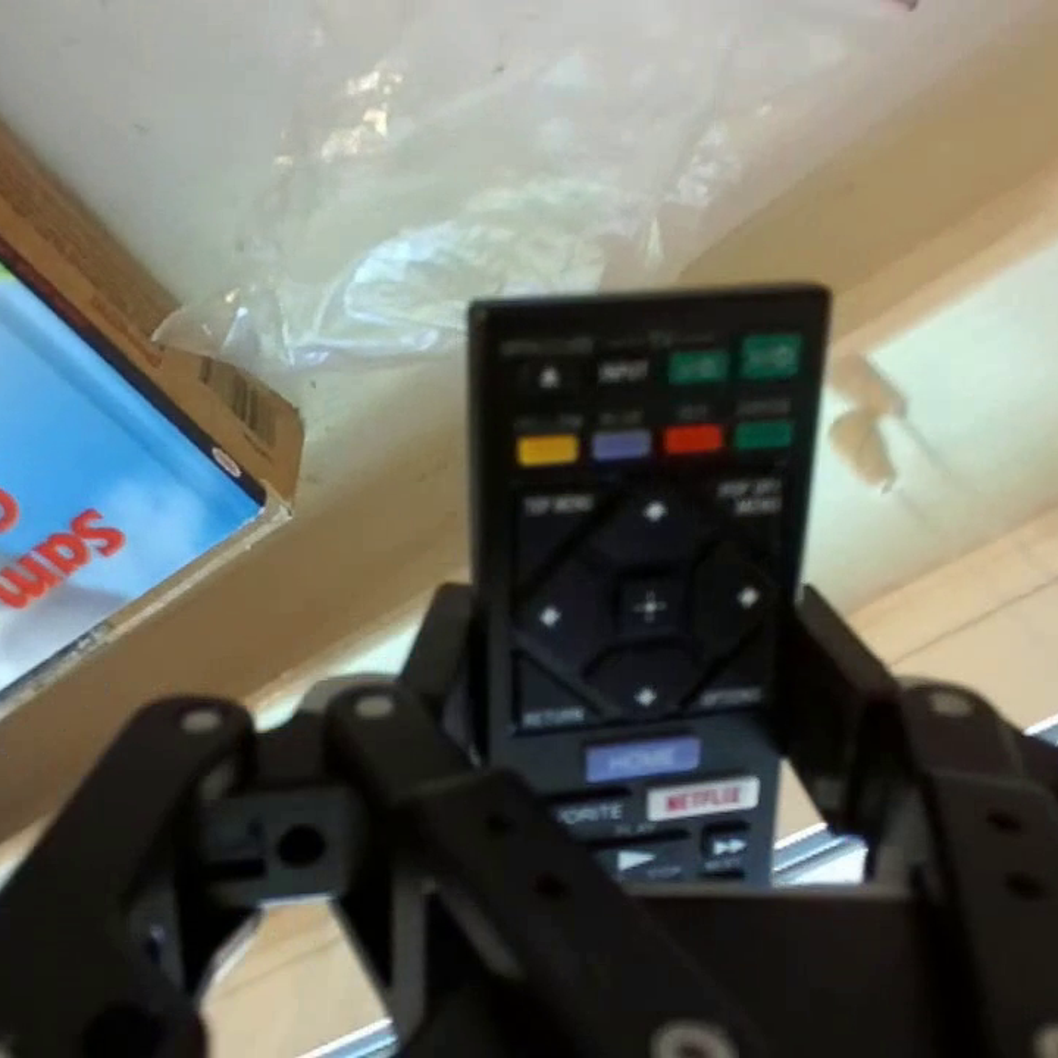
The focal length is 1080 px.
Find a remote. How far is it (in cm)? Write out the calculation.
Position in the image: (641, 391)
Endpoints: (476, 584), (800, 584)
Span in pixels = 800 − 476 = 324 px
Actual span ≈ 4.4 cm
Depth = focal length × actual span / span in pixels = 1080 × 4.4 / 324 = 14.7 cm
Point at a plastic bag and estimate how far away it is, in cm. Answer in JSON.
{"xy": [531, 137], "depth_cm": 30.7}
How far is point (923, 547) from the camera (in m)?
0.32
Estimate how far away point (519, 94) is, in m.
0.30
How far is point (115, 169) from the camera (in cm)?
30.3
